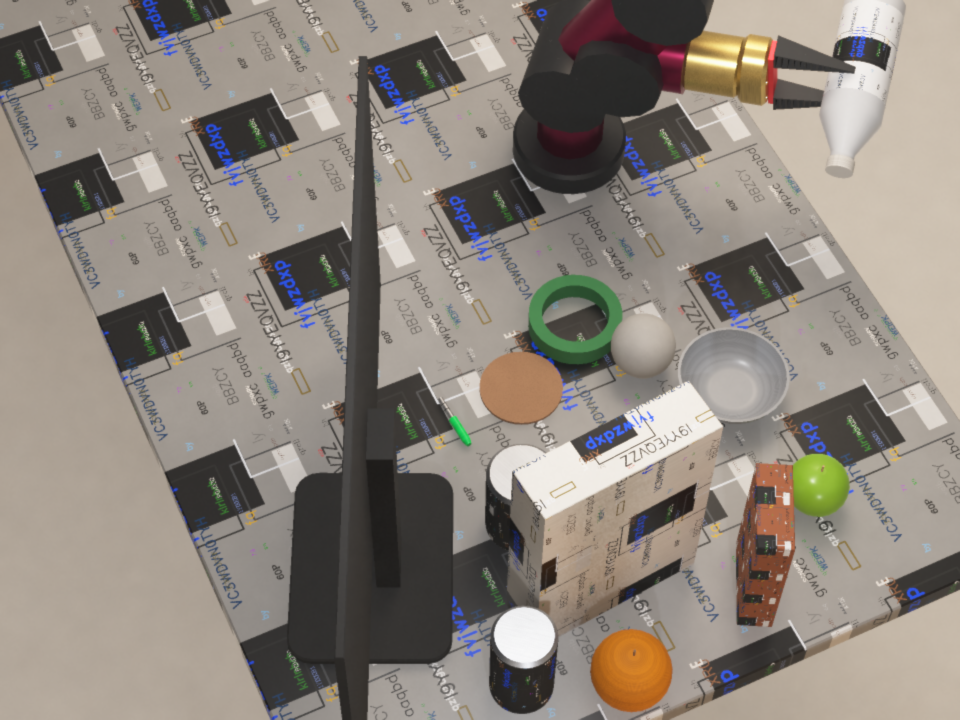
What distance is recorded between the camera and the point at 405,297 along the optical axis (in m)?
2.325

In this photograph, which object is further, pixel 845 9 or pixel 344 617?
pixel 845 9

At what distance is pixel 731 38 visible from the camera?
2214mm

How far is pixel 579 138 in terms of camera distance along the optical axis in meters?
2.359

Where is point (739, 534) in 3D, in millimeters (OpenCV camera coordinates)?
(271, 182, 2127)

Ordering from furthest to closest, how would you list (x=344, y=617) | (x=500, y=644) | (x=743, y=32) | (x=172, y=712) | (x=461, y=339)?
(x=743, y=32)
(x=172, y=712)
(x=461, y=339)
(x=500, y=644)
(x=344, y=617)

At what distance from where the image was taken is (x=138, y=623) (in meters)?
2.801

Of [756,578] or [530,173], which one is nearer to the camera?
[756,578]

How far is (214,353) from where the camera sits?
2.282 m

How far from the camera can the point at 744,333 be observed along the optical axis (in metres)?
2.263

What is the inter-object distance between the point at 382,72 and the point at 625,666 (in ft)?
2.840

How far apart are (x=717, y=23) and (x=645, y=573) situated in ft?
5.035

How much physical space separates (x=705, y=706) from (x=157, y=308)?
0.953 meters

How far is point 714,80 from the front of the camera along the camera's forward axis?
2211mm

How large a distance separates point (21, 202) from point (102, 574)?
26.49 inches

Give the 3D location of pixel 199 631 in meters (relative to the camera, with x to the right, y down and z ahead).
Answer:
(-0.385, 0.373, 2.795)

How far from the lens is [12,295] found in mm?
3090
